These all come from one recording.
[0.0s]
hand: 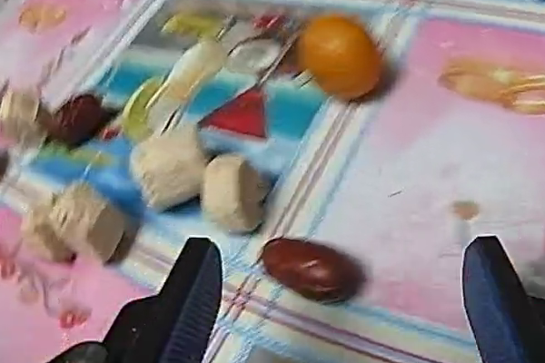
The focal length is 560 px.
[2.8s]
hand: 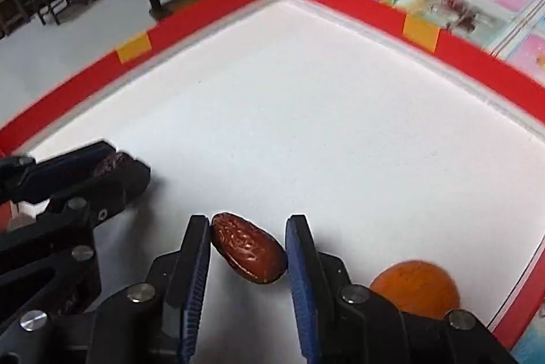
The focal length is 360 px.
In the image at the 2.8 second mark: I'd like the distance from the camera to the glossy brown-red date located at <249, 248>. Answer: about 11.6 cm
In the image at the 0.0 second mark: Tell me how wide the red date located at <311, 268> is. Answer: about 1.7 cm
